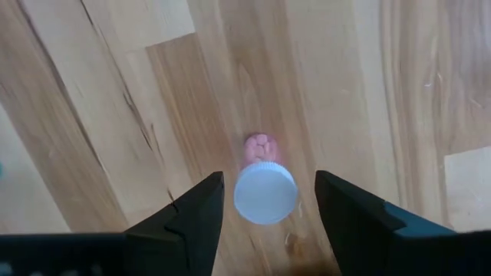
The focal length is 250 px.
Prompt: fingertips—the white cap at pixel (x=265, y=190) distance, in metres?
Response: About 0.010 metres

